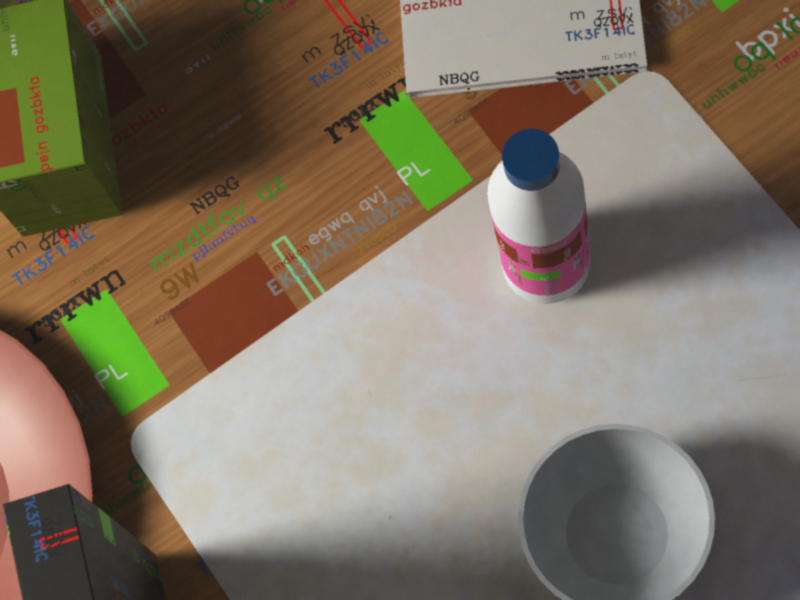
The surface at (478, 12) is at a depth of 1161 mm.
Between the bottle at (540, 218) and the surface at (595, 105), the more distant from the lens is the surface at (595, 105).
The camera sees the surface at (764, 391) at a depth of 1064 mm.
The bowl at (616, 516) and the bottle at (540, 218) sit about 184 mm from each other.
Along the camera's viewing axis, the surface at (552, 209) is 983 mm out.
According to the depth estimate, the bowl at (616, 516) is 1047 mm from the camera.
